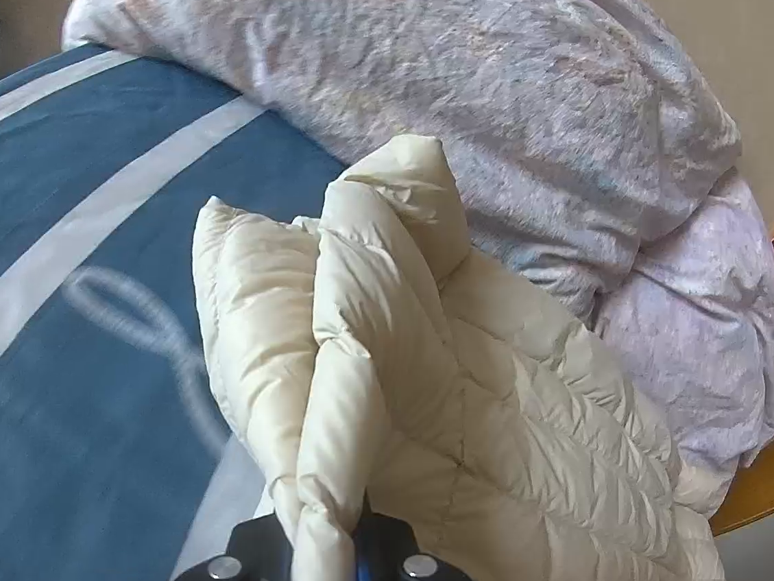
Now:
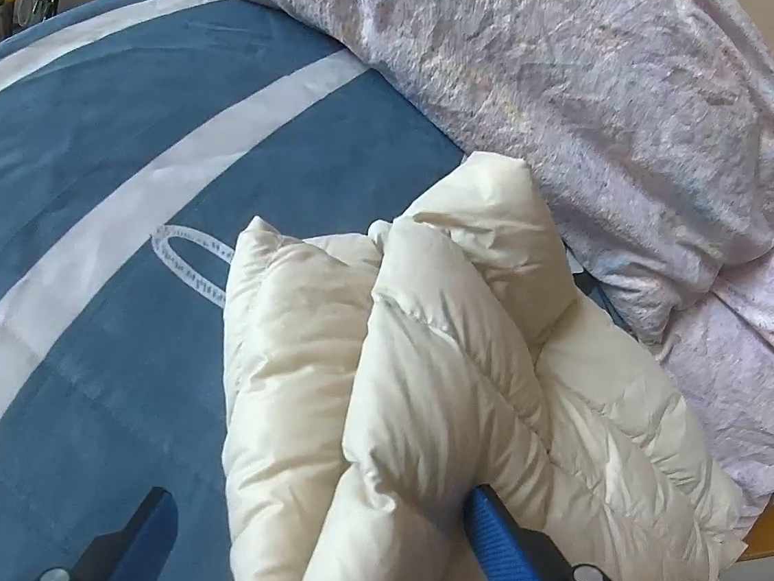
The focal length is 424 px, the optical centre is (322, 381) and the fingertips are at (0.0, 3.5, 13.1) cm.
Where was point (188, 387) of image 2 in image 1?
[100, 403]
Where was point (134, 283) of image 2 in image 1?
[49, 322]
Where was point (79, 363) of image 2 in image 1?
[8, 388]
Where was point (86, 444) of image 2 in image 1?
[14, 456]
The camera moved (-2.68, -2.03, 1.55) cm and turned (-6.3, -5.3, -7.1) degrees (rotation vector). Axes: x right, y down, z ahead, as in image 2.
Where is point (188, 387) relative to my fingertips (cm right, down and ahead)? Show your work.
Match in image 1: (100, 403)
Lens distortion: noticeable, but triangulation still works here
Corrected for the turn = (100, 403) rotated by (6.3, 5.3, 7.1) degrees = (149, 332)
Shift in y = 332 − 387 = -55 px
Pixels from centre = 332 − 381 = -49 px
Depth = (focal length × move down − pixels from centre × move ahead) ÷ shift = (424 × (-2.03) − (-49) × 1.55) ÷ (-55) = (-860.72 − (-75.95)) ÷ (-55) = -784.77 ÷ (-55) = 14.3 cm
Right of the camera ≈ -4.7 cm
Down from the camera ≈ 0.2 cm
Offset = (right, down, depth) − fingertips = (-4.7, 0.2, 14.3) − (0.0, 3.5, 13.1) = (-4.7, -3.3, 1.2) cm
Between the fingers? no
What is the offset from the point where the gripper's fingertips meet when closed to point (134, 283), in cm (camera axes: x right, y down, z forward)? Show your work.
Match in image 1: (49, 322)
Lens distortion: too large to triangulate
Depth ≈ 13.8 cm
Right of the camera ≈ -6.7 cm
Down from the camera ≈ -3.5 cm
Offset = (right, down, depth) − fingertips = (-6.7, -3.5, 13.8) − (0.0, 3.5, 13.1) = (-6.7, -7.0, 0.7) cm
Between the fingers? no
